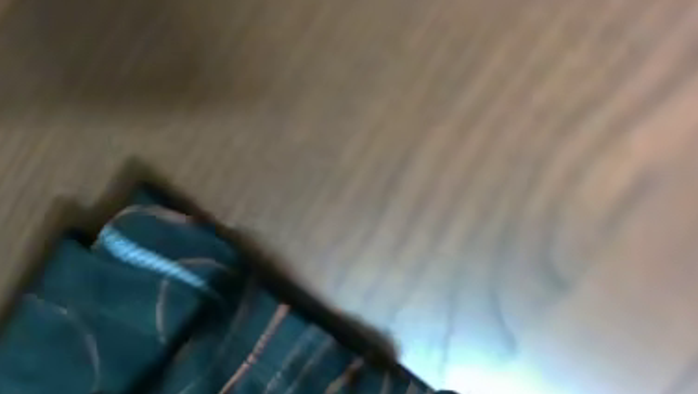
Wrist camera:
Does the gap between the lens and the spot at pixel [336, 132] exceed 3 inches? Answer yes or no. Yes
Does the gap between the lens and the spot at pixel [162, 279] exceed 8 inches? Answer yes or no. No
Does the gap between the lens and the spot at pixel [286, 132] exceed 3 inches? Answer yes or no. Yes
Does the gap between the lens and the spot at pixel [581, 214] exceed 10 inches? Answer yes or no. No
